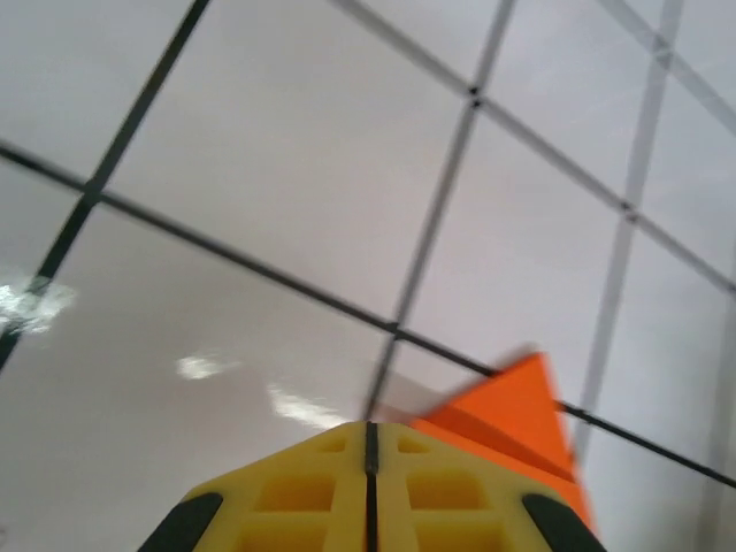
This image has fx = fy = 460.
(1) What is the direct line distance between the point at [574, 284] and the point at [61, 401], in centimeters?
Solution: approx 18.9 centimeters
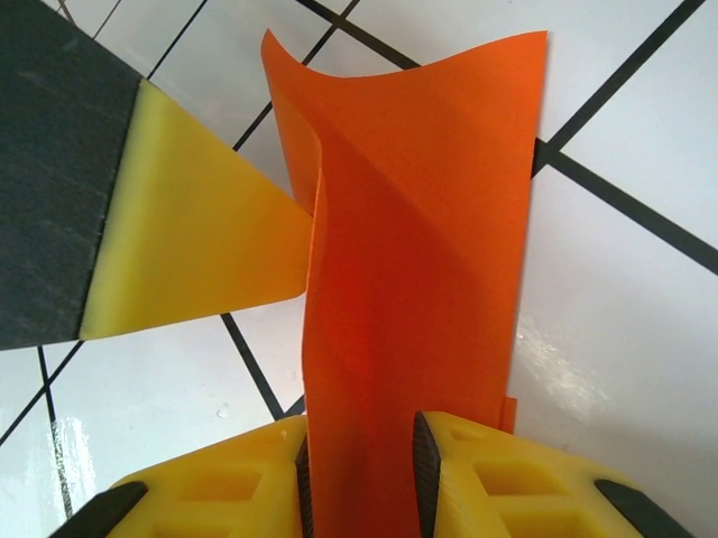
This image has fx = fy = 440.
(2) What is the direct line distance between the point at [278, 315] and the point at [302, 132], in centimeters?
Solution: approx 5.9 centimeters
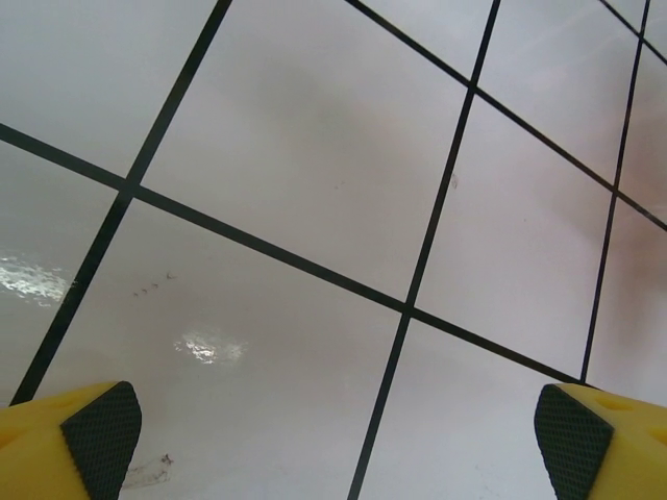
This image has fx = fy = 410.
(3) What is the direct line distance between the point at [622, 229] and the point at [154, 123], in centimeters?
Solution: approx 22.0 centimeters
